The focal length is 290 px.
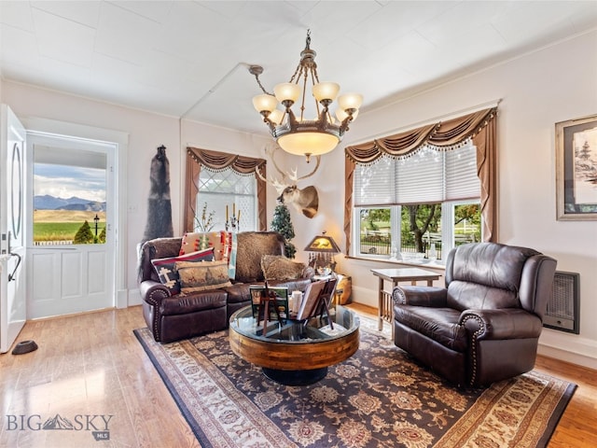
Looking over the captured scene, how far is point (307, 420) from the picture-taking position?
183 centimetres

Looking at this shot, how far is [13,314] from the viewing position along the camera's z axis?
119 inches

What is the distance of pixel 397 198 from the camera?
427cm

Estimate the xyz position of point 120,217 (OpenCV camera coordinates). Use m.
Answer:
(-2.65, -0.09, 4.32)

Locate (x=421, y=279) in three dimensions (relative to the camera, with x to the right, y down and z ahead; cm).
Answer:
(135, 61, 318)

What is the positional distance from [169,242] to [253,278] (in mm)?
1221

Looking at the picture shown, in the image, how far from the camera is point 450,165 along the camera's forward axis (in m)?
3.71

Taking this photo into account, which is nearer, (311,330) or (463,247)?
(311,330)

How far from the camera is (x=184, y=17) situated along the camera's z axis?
2.45 metres

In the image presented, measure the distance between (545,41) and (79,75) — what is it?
4.98 m

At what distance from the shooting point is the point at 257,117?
189 inches

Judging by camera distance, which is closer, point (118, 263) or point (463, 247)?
point (463, 247)

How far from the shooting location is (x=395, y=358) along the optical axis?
269 centimetres

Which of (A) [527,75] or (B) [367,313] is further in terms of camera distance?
(B) [367,313]

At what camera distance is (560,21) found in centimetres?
251

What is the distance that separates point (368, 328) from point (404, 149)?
2408mm

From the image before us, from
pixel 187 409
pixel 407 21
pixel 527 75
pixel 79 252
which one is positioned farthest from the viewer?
pixel 79 252

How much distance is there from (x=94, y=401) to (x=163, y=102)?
3.76 meters

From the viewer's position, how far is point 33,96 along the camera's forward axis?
371cm

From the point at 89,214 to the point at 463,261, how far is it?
16.0 feet

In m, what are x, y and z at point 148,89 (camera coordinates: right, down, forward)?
(-1.96, -1.76, 3.79)

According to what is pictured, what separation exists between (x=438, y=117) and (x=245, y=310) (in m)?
3.29

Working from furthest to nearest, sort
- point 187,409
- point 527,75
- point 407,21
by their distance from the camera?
1. point 527,75
2. point 407,21
3. point 187,409
